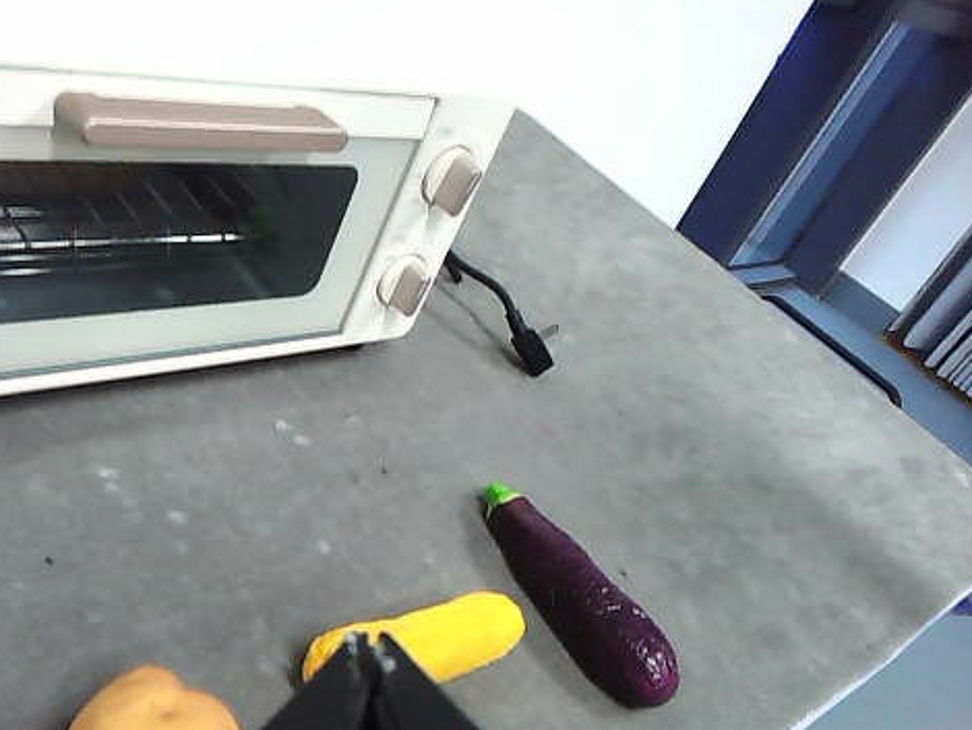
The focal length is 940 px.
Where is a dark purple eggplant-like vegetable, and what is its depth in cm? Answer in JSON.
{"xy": [604, 629], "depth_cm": 51.2}
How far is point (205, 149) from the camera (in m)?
0.443
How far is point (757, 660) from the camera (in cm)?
58.5
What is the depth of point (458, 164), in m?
0.545
